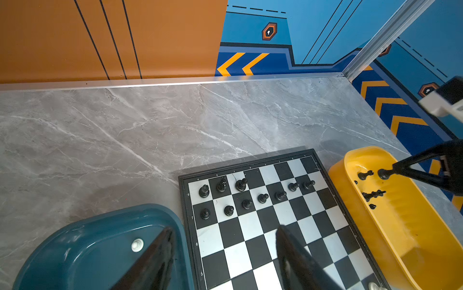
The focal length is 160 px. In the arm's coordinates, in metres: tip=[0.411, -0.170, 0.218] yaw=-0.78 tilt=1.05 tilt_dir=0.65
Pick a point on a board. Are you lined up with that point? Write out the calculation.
Board: pixel (232, 248)
Where the gripper would land if lowered vertically: (196, 247)
Offset right in the picture ≈ 0.055 m
Offset up in the picture ≈ -0.002 m
Picture right, in the arm's axes = (cos(yaw), sin(yaw)) = (cos(-0.78), sin(-0.78)) = (0.711, -0.703)
Picture up, in the arm's axes = (-sin(yaw), cos(yaw)) = (0.703, 0.711)
Move = offset right * picture right + offset up * picture up = 0.055 * (0.711, -0.703) + (-0.002) * (0.703, 0.711) = (0.038, -0.040) m
New position = tip + move = (0.411, -0.170) + (0.038, -0.040) = (0.449, -0.210) m
Distance to move = sqrt(0.038^2 + (-0.040)^2) = 0.055 m
Lined up (within 0.02 m)? 0.055 >= 0.02, so no
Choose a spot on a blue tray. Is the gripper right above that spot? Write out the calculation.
Blue tray: pixel (85, 256)
Where the gripper would land if lowered vertically: (196, 247)
Offset right in the picture ≈ -0.149 m
Offset up in the picture ≈ -0.008 m
Picture right, in the arm's axes = (cos(yaw), sin(yaw)) = (cos(-0.78), sin(-0.78)) = (0.711, -0.703)
Picture up, in the arm's axes = (-sin(yaw), cos(yaw)) = (0.703, 0.711)
Move = offset right * picture right + offset up * picture up = -0.149 * (0.711, -0.703) + (-0.008) * (0.703, 0.711) = (-0.112, 0.099) m
New position = tip + move = (0.411, -0.170) + (-0.112, 0.099) = (0.299, -0.071) m
Distance to move = sqrt((-0.112)^2 + 0.099^2) = 0.149 m
Lined up (within 0.02 m)? 0.149 >= 0.02, so no
